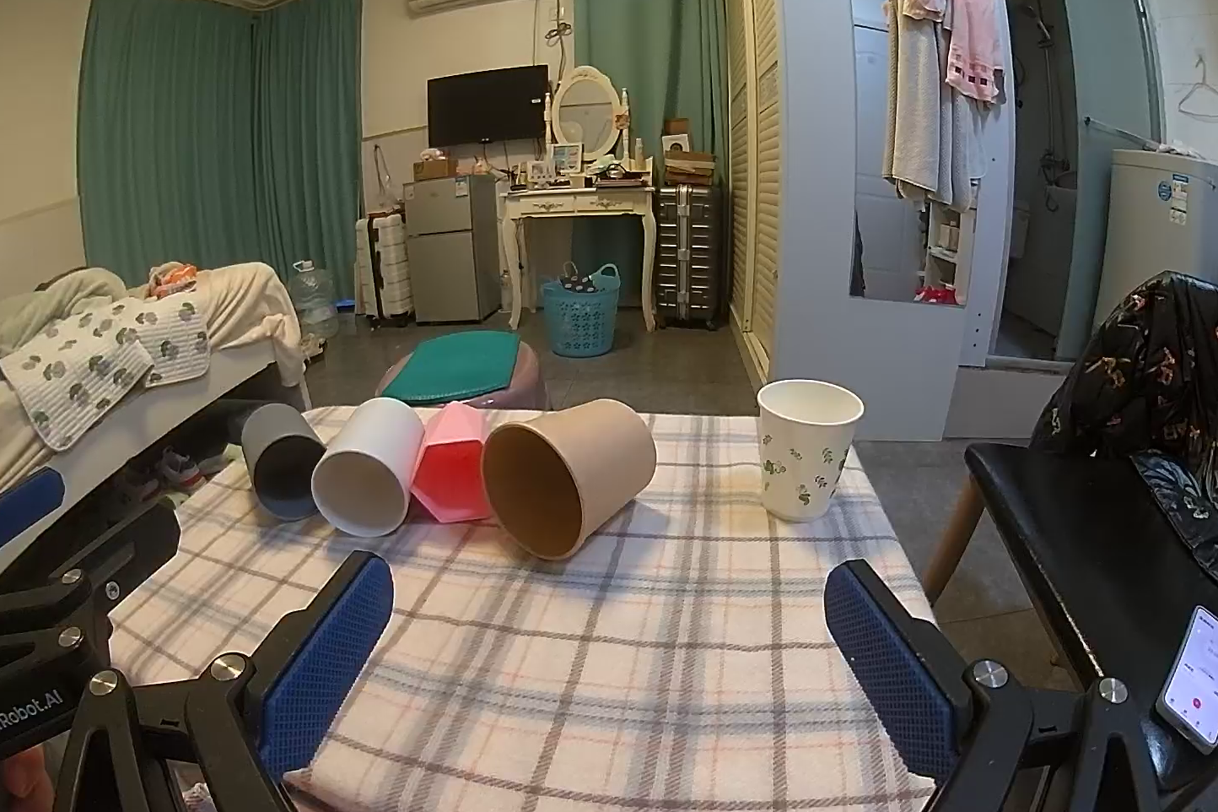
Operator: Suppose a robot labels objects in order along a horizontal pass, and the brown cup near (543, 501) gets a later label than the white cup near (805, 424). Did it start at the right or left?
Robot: Right.
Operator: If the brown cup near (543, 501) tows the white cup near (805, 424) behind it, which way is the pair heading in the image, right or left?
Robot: Left.
